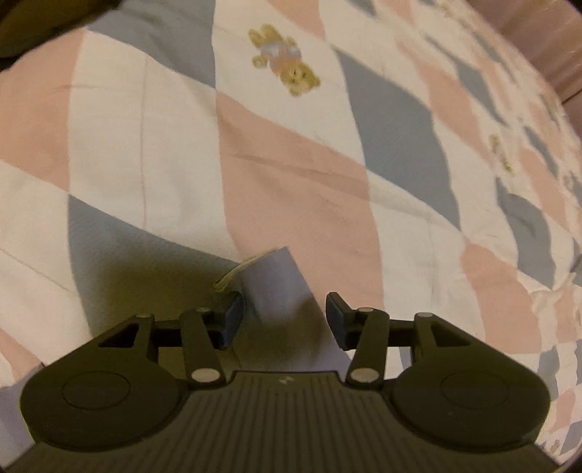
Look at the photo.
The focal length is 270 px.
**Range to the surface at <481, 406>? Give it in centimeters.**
approx. 4.1 cm

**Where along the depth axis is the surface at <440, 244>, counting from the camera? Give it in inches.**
approx. 8.8 in

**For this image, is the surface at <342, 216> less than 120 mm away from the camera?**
no

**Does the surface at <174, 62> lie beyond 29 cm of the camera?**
no

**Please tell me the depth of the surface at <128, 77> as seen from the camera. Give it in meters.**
approx. 0.145 m

